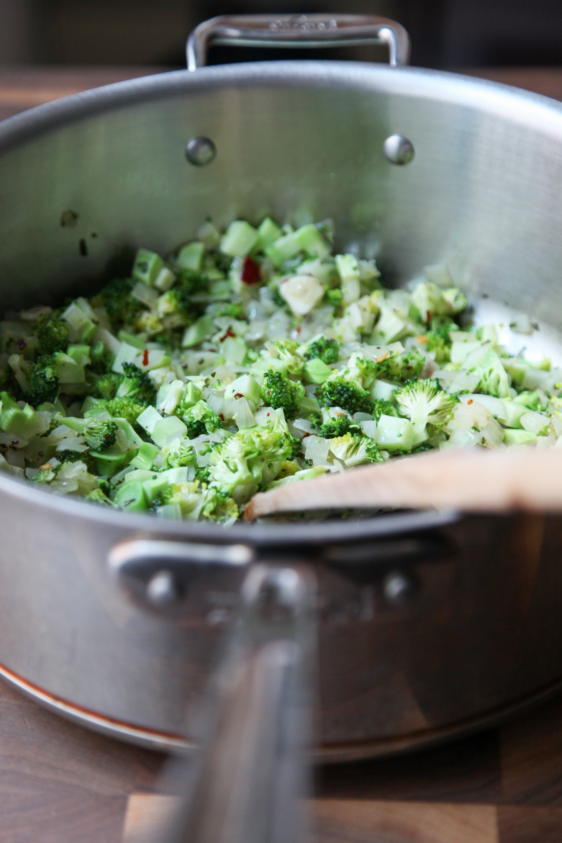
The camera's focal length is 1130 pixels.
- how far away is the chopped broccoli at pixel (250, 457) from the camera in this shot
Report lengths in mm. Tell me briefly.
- 457 mm from the camera.
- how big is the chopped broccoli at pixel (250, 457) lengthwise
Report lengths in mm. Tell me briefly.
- 38 mm or so.
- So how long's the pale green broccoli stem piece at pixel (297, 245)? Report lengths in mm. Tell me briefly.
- 30 mm or so.
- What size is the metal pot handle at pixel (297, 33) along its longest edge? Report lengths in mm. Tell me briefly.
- around 102 mm
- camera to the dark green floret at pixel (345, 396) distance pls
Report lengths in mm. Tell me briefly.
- Somewhere near 494 mm.
